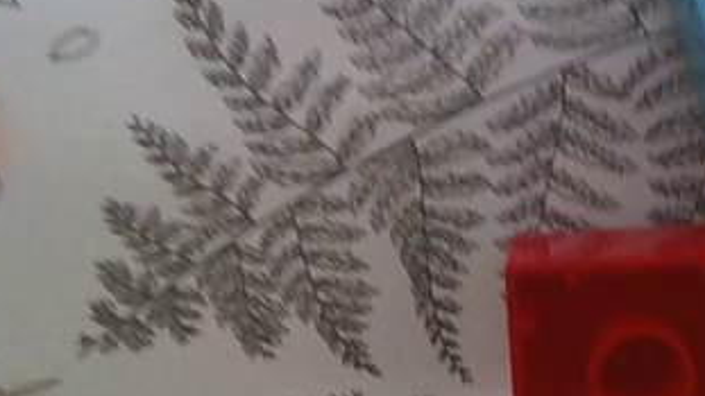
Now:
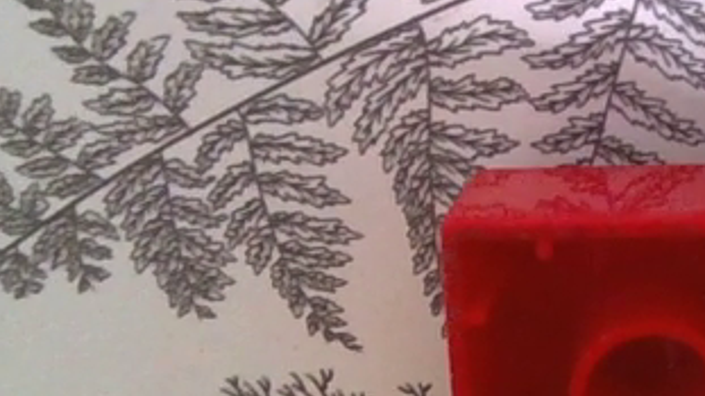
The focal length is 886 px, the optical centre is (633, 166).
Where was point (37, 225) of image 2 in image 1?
[148, 298]
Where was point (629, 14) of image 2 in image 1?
[556, 123]
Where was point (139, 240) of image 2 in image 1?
[221, 305]
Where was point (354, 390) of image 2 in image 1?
out of view
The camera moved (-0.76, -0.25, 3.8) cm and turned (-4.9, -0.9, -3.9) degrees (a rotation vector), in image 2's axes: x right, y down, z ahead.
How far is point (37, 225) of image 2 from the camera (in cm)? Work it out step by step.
Same point in image 1: (148, 298)
Lens distortion: too large to triangulate
Depth ≈ 8.6 cm
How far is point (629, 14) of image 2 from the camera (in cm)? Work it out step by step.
Same point in image 1: (556, 123)
Lens distortion: small
Without the rotation = (556, 123) rotated by (4.9, 0.9, 3.9) degrees = (575, 42)
Shift in x = 575 - 629 = -54 px
Pixels from centre = 575 - 633 = -58 px
Depth = (focal length * move right - pixels from centre * move ahead) / shift = (886 * (-0.76) - (-58) * 3.8) / (-54) = (-673.36 - (-220.4)) / (-54) = -452.96 / (-54) = 8.4 cm
